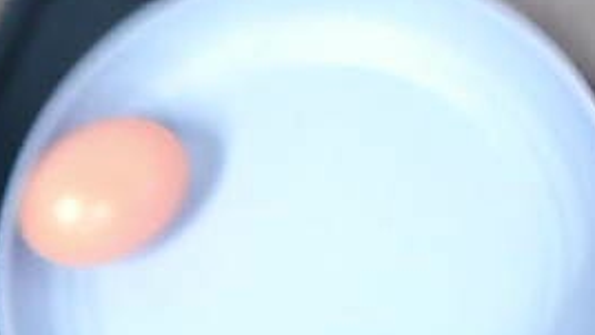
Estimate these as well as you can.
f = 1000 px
To move the pinkish-brown egg at (107, 189) toward the middle of the image, do I slide it left or right? right
A vertical line starts at the photo's centre and slides sideways. To cross the light blue plate at (387, 291) before reaching a side edge, which way should it slide, left or right? right
